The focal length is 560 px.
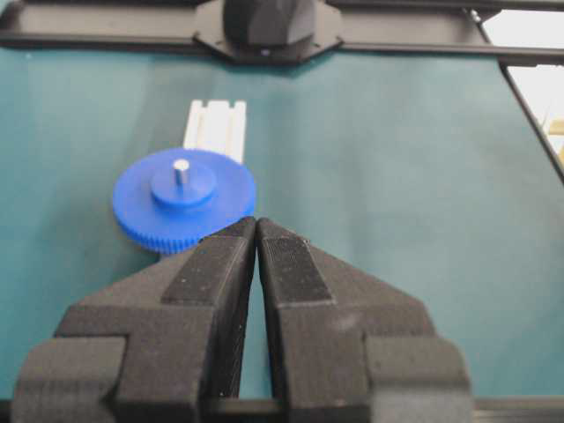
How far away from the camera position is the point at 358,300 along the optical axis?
0.098 m

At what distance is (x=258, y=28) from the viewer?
72.7 centimetres

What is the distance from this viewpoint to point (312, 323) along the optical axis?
92mm

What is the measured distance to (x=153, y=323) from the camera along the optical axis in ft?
0.300

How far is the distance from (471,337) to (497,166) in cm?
24.9

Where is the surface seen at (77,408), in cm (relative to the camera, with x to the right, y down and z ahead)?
(-2.6, 2.7, 7.6)

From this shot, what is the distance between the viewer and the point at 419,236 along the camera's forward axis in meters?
0.496

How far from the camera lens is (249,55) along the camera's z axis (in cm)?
73.3

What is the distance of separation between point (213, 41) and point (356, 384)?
2.346 feet

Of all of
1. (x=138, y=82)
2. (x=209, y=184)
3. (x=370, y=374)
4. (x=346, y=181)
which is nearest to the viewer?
(x=370, y=374)

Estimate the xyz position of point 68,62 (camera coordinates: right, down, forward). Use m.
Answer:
(-0.290, -0.207, 0.796)

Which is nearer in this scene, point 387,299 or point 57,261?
point 387,299

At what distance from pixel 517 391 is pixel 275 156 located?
1.088ft

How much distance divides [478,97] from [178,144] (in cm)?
39.1

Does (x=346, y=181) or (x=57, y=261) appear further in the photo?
(x=346, y=181)

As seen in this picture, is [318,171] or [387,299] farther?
[318,171]

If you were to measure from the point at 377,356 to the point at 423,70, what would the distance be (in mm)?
759

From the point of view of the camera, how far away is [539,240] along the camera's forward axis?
0.493 meters

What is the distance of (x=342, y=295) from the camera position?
101 millimetres

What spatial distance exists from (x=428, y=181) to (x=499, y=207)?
0.235ft

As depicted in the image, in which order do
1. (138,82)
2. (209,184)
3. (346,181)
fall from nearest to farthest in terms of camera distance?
(209,184) → (346,181) → (138,82)

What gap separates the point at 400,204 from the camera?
0.533 meters

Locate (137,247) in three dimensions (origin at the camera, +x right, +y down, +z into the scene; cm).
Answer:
(-11.5, 3.4, 48.0)
